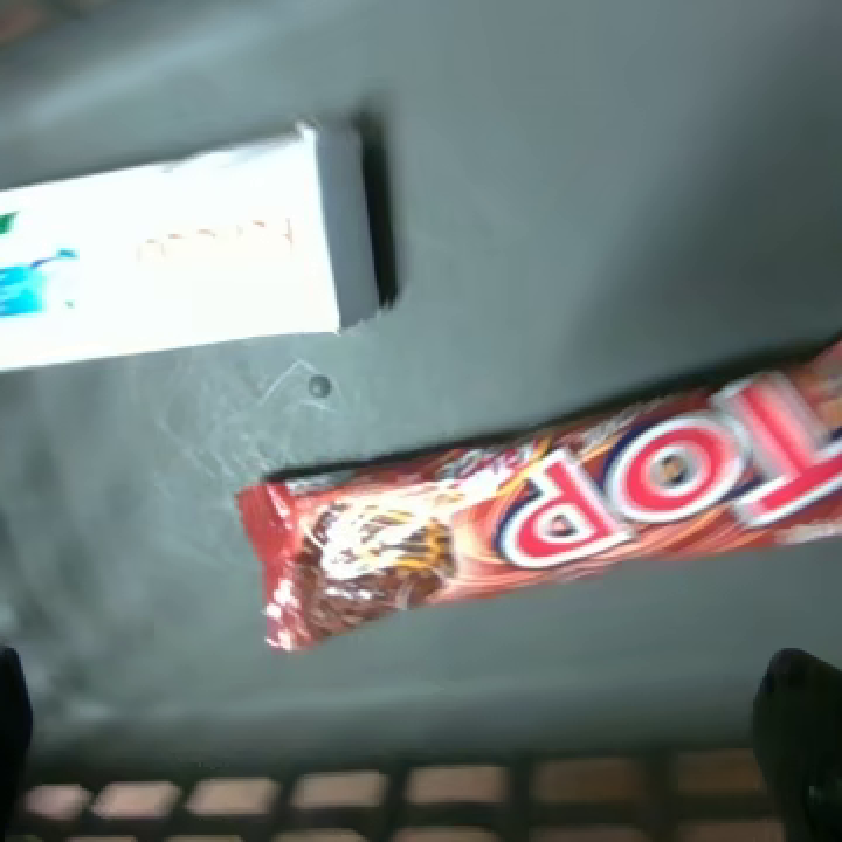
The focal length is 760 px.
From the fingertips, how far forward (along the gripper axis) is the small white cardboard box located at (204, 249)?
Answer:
Roughly 12.0 cm.
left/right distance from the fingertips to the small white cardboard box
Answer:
I'd say 4.5 cm left.
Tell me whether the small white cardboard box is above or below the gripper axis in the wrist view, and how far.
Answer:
A correction of 2.7 cm up.
